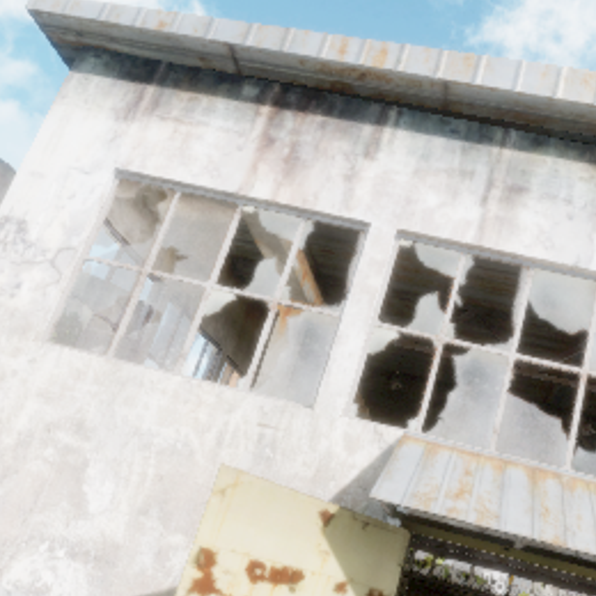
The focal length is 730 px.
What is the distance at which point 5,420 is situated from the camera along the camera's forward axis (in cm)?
973

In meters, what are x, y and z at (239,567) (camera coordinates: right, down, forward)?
(-0.48, 2.40, 6.65)

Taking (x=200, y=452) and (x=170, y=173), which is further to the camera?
(x=170, y=173)

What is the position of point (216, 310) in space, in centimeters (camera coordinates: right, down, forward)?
(-181, 31, 1818)

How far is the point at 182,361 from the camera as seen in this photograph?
9.76 metres

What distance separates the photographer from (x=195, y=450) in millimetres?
9109

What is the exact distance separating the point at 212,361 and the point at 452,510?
12815 mm

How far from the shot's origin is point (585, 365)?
8708 mm

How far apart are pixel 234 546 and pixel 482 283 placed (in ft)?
33.4

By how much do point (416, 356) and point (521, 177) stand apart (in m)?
12.3

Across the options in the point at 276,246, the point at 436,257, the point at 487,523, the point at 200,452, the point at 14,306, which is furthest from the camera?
the point at 436,257

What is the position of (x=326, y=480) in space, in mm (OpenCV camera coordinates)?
(381, 2148, 8663)

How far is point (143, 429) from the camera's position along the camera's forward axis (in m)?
9.34

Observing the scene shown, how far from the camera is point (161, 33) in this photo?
11.0 metres

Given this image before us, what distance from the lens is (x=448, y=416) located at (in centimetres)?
2733

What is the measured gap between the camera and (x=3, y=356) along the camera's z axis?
10079mm

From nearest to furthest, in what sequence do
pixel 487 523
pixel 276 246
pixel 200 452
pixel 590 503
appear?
pixel 487 523 → pixel 590 503 → pixel 200 452 → pixel 276 246

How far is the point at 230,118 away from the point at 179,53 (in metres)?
1.28

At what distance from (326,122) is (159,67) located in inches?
107

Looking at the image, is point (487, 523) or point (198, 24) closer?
point (487, 523)

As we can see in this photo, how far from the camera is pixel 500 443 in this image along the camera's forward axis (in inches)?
1154

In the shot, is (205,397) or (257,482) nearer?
(257,482)

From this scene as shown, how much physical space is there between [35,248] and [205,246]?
6349 mm
